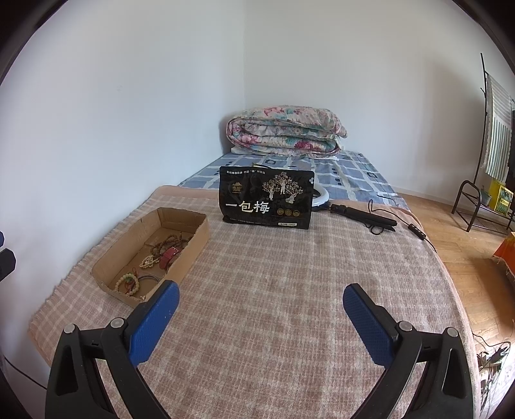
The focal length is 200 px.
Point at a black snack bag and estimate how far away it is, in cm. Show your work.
Position in the image: (253, 194)
Opposite edges: (219, 192), (312, 200)
Apparent span = √((312 − 219)² + (200 − 192)²) = 93 px
Actual span ≈ 23.4 cm
Depth = focal length × actual span / apparent span = 200 × 23.4 / 93 = 50.3 cm
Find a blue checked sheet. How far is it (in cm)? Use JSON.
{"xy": [351, 178], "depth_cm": 88.2}
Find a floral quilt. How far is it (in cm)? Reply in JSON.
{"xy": [299, 131], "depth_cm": 108.8}
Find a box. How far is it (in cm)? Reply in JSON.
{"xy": [127, 252], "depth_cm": 38.6}
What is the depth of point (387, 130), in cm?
129.4
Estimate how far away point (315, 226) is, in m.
0.513
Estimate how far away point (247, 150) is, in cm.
120.6
